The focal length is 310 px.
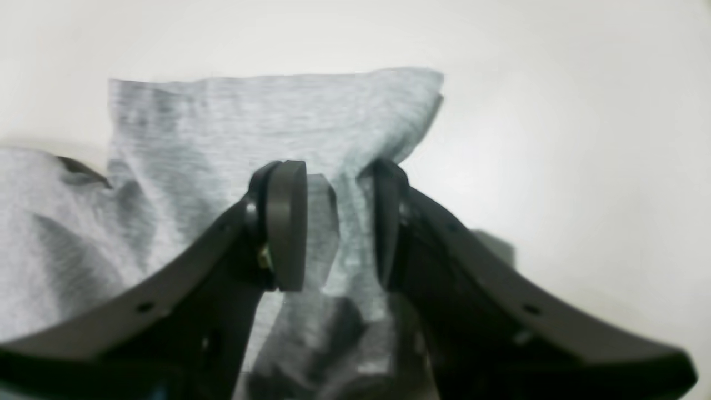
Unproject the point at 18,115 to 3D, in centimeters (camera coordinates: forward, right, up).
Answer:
(21.1, -24.0, 6.0)

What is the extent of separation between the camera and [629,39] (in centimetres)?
11.8

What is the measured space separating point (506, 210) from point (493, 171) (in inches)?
0.68

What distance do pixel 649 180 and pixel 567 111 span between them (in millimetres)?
40

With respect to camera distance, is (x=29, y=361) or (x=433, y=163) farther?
(x=433, y=163)

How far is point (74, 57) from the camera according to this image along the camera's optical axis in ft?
0.653

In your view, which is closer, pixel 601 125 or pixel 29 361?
pixel 29 361

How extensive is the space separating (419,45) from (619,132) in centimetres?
8.9

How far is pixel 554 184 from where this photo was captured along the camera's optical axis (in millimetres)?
124

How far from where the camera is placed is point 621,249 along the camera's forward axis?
0.117 meters

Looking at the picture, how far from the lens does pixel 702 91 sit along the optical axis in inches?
4.37

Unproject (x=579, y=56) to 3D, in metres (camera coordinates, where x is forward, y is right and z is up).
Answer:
(0.123, 0.091, 0.058)

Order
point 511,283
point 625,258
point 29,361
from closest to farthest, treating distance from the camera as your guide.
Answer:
point 29,361 < point 511,283 < point 625,258

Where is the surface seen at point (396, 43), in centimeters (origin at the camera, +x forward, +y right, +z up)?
(14.2, 1.9, 7.3)

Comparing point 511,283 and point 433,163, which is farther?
point 433,163

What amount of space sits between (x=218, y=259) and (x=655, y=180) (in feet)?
0.505

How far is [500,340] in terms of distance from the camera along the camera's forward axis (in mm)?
54

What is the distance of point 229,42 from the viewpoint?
0.543 feet

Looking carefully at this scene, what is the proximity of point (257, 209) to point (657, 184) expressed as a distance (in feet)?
0.477

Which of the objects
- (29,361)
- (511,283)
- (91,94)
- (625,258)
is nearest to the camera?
(29,361)

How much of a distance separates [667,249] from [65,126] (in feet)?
1.072

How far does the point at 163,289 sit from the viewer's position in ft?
0.197

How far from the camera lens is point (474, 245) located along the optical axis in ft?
0.235
